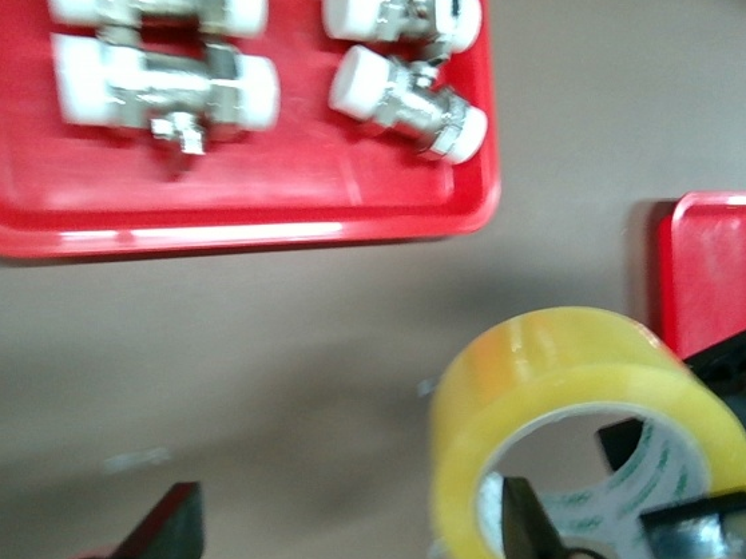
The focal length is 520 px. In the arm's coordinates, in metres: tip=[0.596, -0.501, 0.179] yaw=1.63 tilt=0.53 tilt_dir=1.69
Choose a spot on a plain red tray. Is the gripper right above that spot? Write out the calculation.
Plain red tray: pixel (48, 187)
Where the gripper would land: (223, 382)
Error right in the image ≈ -0.087 m
Error up in the image ≈ 0.116 m
Image right, in the arm's axes = (cos(yaw), sin(yaw)) = (cos(1.63), sin(1.63)) = (-0.059, 0.998)
Image up, in the arm's axes = (-sin(yaw), cos(yaw)) = (-0.998, -0.059)
Move = error right · image right + error up · image up = -0.087 · (-0.059, 0.998) + 0.116 · (-0.998, -0.059) = (-0.111, -0.094) m
New position = tip + move = (0.596, -0.501) + (-0.111, -0.094) = (0.485, -0.595) m
Distance to move = √((-0.111)² + (-0.094)²) = 0.145 m
Lined up (within 0.02 m)? 0.145 ≥ 0.02, so no
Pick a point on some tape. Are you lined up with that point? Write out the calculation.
Tape: pixel (550, 365)
Where the gripper would land: (223, 382)
Error right in the image ≈ 0.078 m
Error up in the image ≈ 0.032 m
Image right, in the arm's axes = (cos(yaw), sin(yaw)) = (cos(1.63), sin(1.63)) = (-0.059, 0.998)
Image up, in the arm's axes = (-sin(yaw), cos(yaw)) = (-0.998, -0.059)
Move = error right · image right + error up · image up = 0.078 · (-0.059, 0.998) + 0.032 · (-0.998, -0.059) = (-0.037, 0.076) m
New position = tip + move = (0.596, -0.501) + (-0.037, 0.076) = (0.559, -0.425) m
Distance to move = √((-0.037)² + 0.076²) = 0.085 m
Lined up (within 0.02 m)? 0.085 ≥ 0.02, so no
